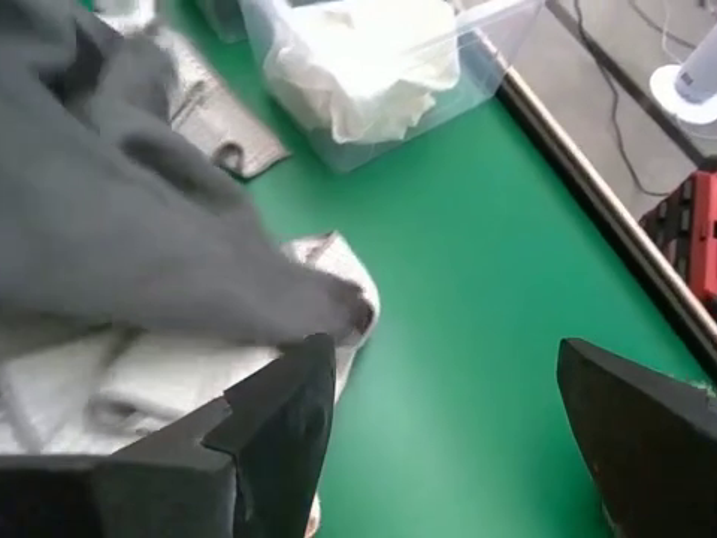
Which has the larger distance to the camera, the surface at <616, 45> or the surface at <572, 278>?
The surface at <616, 45>.
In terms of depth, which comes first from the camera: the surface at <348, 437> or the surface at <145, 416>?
The surface at <145, 416>.
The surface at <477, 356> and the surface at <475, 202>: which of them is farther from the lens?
The surface at <475, 202>.
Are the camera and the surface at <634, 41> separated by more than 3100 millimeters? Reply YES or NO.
NO.
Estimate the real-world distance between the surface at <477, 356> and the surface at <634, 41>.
2102 millimeters.
